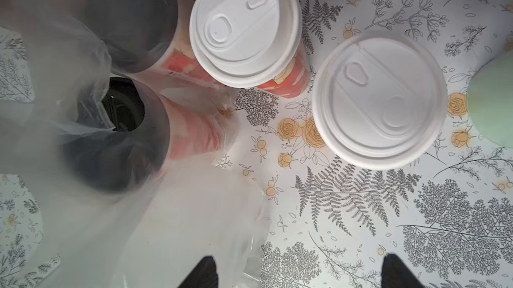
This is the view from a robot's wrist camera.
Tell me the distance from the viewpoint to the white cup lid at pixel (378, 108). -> Depth: 17 centimetres.
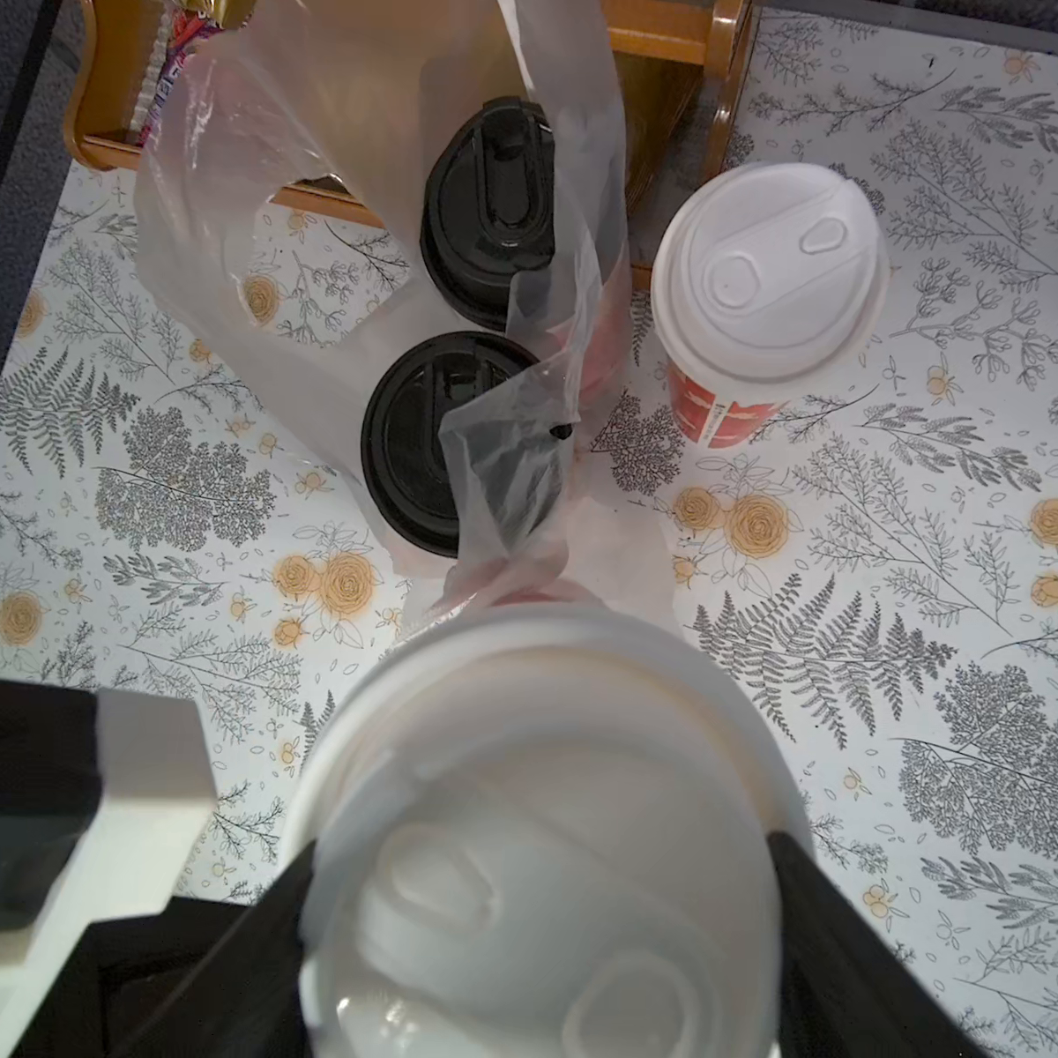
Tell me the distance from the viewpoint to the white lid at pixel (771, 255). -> Depth: 22 centimetres.
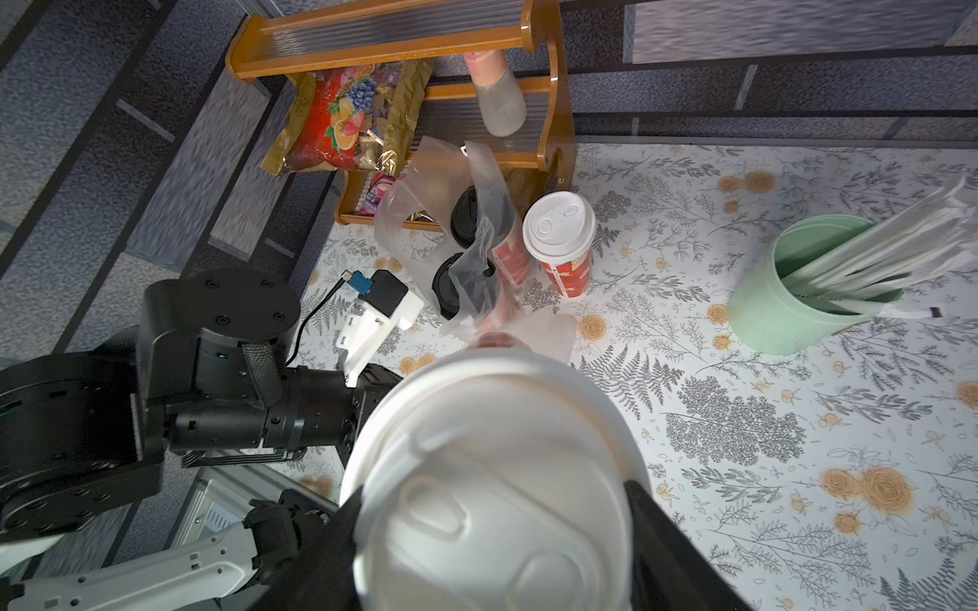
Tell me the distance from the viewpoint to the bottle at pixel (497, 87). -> Depth: 45 centimetres.
